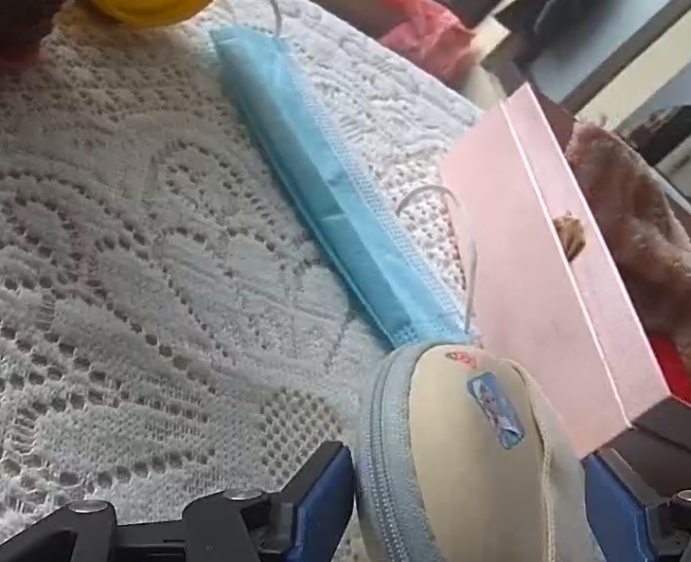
Operator: Please report the distance between the lens and the spot at pixel (129,350).
Robot: around 18.0 cm
Operator: Quick one: depth of the spot at pixel (685,426)?
Robot: around 21.8 cm
Operator: Any box in view?
Robot: yes
